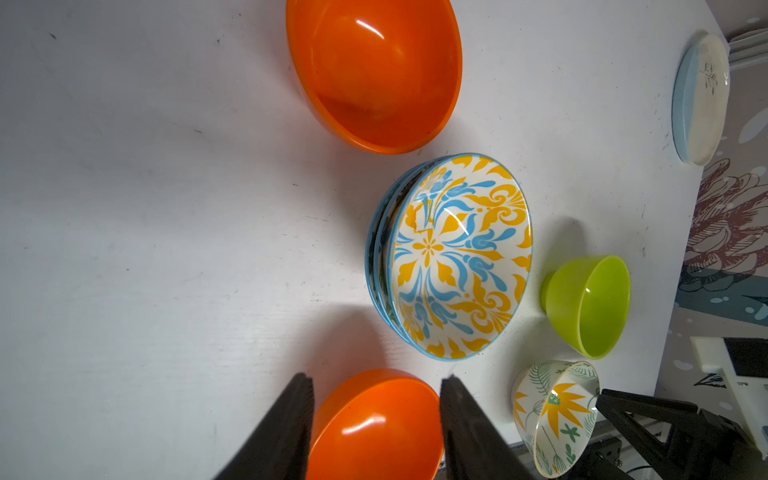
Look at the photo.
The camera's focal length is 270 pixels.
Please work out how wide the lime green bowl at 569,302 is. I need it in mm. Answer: Around 105 mm.
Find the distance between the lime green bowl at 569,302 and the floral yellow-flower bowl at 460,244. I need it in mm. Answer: Around 161 mm.
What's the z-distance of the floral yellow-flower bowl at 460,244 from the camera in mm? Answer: Around 218 mm.
